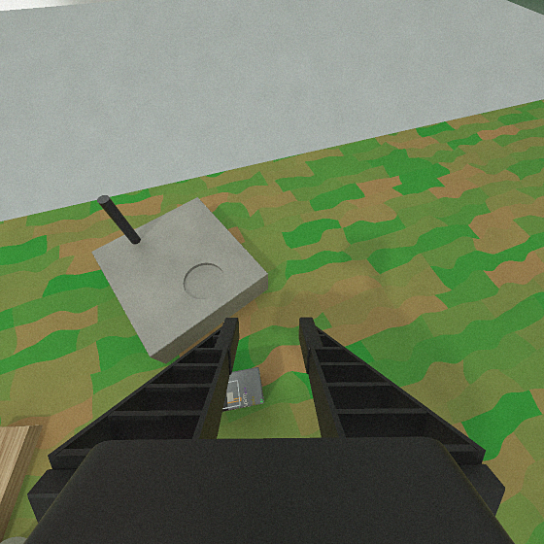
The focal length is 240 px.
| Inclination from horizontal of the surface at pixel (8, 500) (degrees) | 90 |
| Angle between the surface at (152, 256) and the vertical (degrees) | 90 |
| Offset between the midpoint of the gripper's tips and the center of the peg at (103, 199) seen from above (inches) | 6.7 |
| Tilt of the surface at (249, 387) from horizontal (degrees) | 0 |
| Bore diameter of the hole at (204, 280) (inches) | 1.5 |
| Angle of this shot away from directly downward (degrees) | 29 |
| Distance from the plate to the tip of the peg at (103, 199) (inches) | 2.2 |
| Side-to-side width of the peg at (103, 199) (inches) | 0.4 |
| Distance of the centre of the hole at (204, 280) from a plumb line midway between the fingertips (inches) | 3.3 |
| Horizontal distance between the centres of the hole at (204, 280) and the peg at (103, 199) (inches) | 3.4 |
